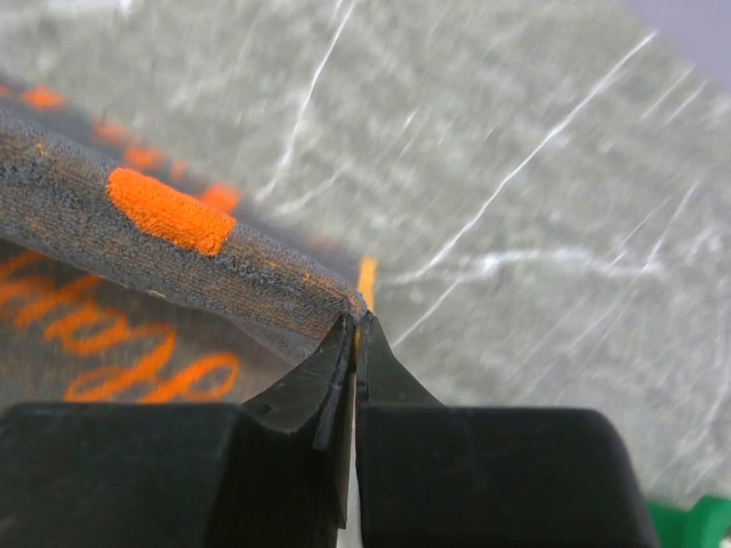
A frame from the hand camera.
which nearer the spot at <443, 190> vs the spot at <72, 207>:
The spot at <72, 207>
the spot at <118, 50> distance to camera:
245 mm
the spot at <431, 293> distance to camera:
272 mm
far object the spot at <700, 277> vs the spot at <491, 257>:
The spot at <700, 277>
